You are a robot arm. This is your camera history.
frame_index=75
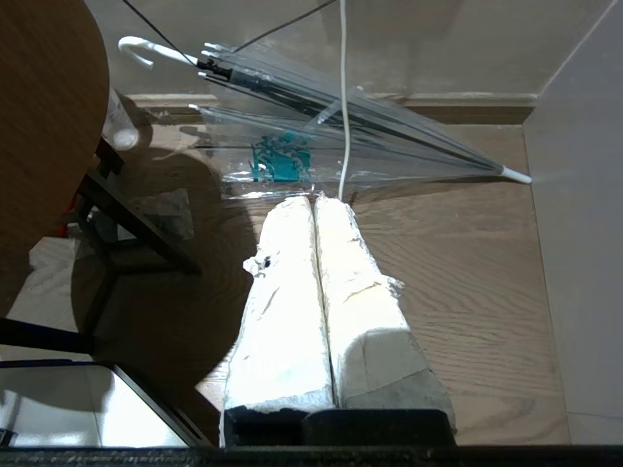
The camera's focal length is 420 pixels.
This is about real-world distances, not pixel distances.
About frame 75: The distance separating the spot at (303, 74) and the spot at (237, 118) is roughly 4.9 inches.
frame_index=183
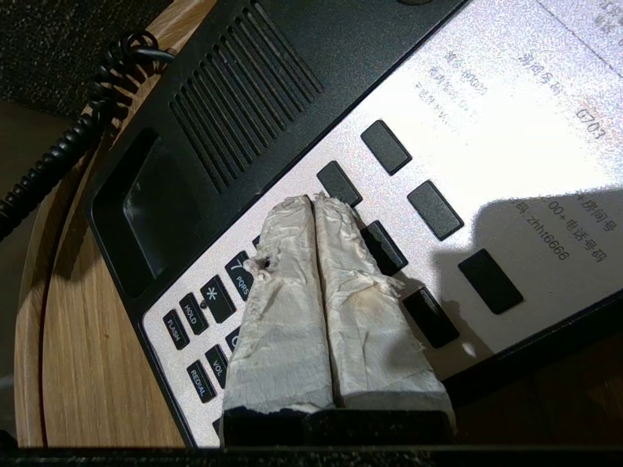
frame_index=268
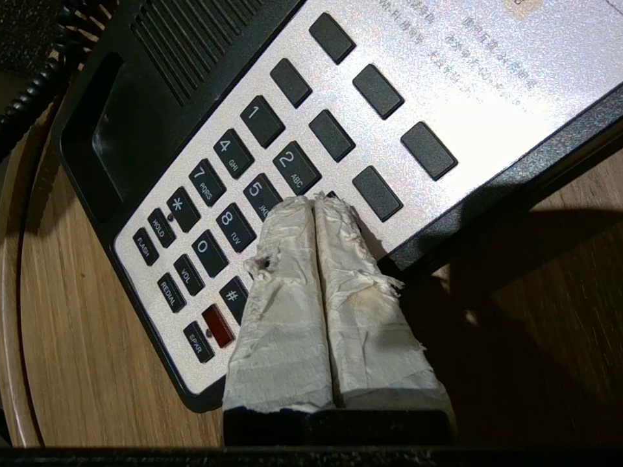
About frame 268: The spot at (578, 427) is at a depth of 5.6 inches.
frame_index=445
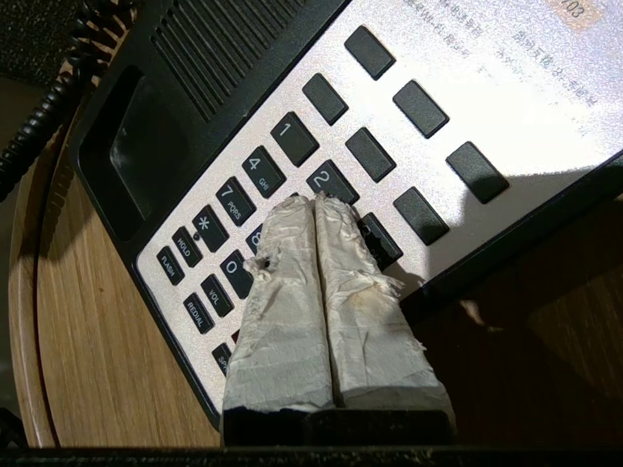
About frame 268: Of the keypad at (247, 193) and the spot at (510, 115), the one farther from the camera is the keypad at (247, 193).
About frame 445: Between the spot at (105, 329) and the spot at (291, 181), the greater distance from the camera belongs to the spot at (105, 329).
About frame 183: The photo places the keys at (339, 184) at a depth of 4.9 inches.
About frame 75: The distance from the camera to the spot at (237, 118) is 26.0 inches.
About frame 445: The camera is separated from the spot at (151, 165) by 6.9 inches.
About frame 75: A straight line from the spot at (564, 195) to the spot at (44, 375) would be 30.8 inches long.
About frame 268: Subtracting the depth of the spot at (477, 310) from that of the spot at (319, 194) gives -1.2 inches.
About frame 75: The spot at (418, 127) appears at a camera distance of 28.4 inches.
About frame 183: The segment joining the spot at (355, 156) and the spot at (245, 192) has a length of 1.6 inches.
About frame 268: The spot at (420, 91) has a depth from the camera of 4.5 inches.
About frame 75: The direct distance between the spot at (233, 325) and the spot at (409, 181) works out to 16.1 inches.
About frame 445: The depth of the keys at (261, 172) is 5.3 inches.
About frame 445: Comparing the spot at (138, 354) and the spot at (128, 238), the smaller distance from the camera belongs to the spot at (128, 238).
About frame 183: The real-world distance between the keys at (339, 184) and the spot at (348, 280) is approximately 1.6 inches.
